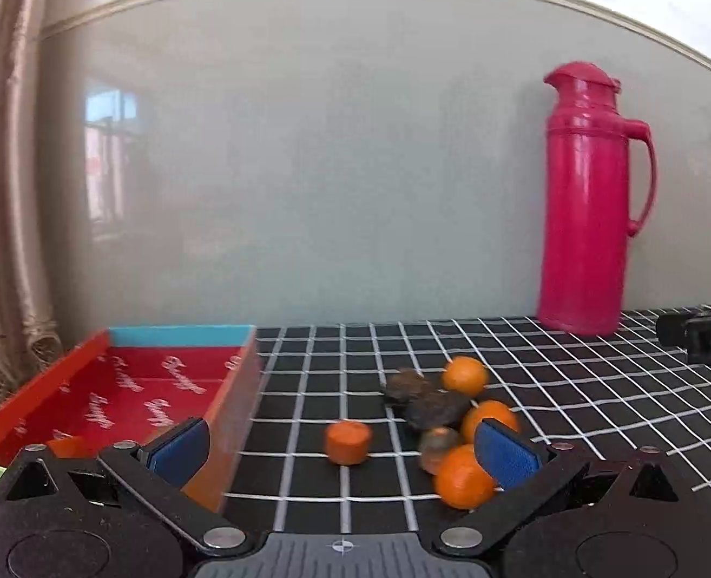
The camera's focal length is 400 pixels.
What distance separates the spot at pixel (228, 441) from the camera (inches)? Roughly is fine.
10 in
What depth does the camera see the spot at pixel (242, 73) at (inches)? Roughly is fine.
20 in
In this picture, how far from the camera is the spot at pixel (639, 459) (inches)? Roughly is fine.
3 in
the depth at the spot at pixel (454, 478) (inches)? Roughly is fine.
8 in
